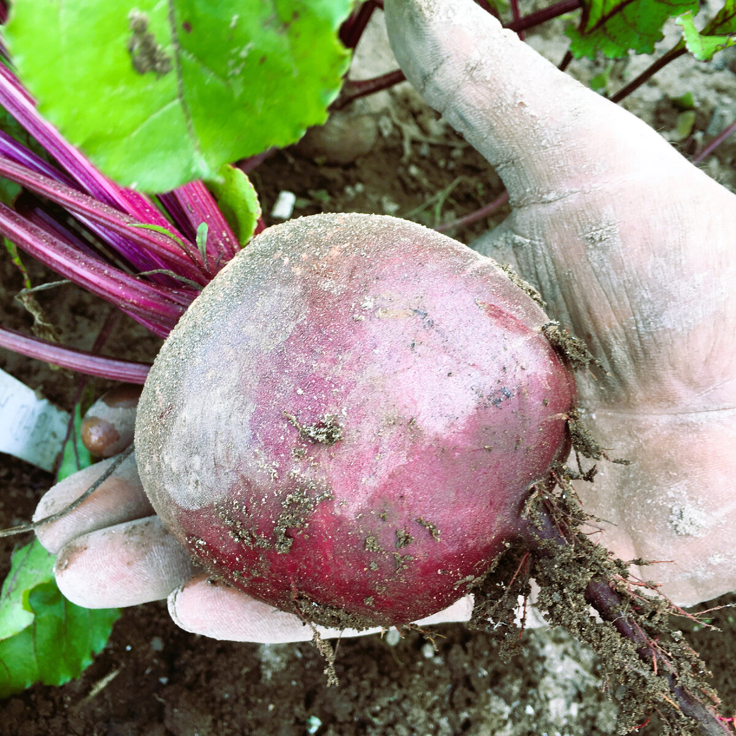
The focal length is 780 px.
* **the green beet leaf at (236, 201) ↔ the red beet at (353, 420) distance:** 0.07 m
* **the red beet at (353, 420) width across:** 0.10 m
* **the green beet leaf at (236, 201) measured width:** 0.01 m
